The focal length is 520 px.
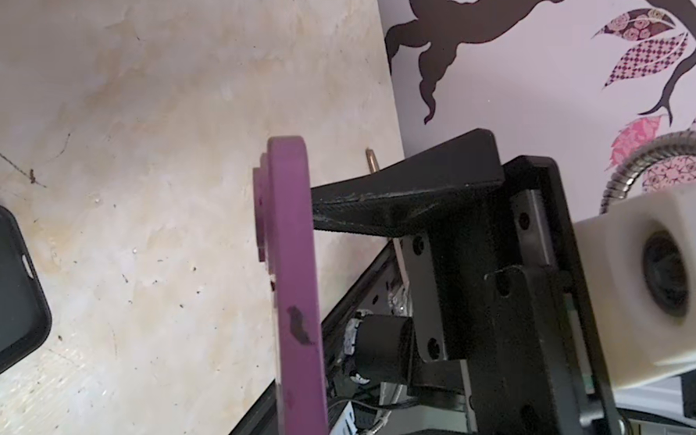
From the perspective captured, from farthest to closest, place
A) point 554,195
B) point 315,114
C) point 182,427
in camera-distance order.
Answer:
point 315,114
point 182,427
point 554,195

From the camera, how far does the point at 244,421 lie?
1.343 ft

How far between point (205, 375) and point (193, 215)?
0.353 feet

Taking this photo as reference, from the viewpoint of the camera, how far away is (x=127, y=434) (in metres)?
0.312

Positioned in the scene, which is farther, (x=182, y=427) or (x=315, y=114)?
(x=315, y=114)

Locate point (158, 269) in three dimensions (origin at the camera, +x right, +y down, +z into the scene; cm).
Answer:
(-12.6, 3.2, 33.6)

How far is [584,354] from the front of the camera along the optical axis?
0.577ft

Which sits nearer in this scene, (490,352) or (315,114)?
(490,352)

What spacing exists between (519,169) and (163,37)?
262 millimetres

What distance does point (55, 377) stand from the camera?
0.892 feet

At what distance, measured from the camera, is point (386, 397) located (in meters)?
0.554

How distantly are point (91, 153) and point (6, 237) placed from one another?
67mm

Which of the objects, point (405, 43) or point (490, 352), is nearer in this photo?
point (490, 352)

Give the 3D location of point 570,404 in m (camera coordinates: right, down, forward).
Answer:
(0.067, 0.053, 0.168)

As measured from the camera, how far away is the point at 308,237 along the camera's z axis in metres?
0.100

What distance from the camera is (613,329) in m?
0.170

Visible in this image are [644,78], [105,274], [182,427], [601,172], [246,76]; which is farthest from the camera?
[601,172]

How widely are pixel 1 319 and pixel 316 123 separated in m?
0.336

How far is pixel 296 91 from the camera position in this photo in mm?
487

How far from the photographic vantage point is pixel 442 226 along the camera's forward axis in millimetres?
219

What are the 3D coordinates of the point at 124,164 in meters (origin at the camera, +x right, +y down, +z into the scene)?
(-0.140, -0.031, 0.314)

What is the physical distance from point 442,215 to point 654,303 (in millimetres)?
87

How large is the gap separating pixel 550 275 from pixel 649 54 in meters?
0.562
